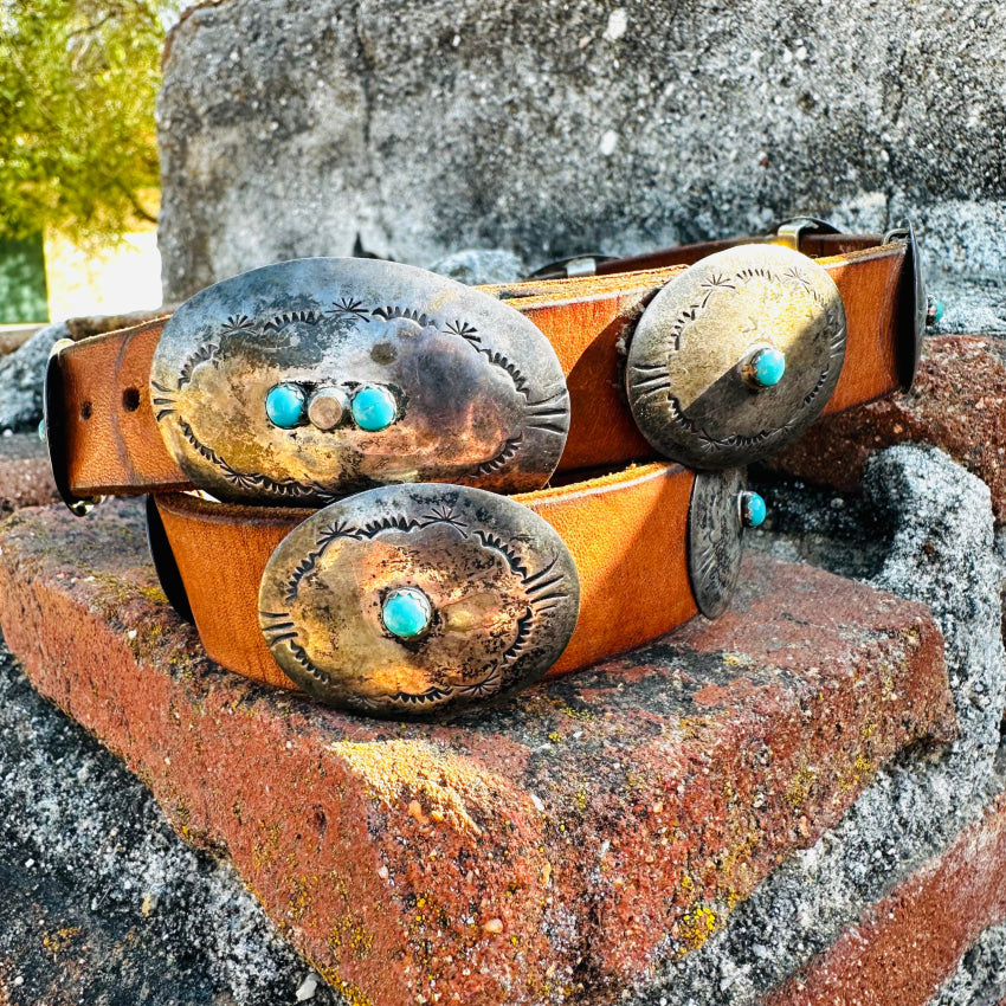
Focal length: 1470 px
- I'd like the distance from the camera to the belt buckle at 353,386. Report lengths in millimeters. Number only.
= 249
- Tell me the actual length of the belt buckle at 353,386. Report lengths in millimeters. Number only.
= 71
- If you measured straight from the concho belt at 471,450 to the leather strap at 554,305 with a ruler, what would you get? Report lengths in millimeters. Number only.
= 36
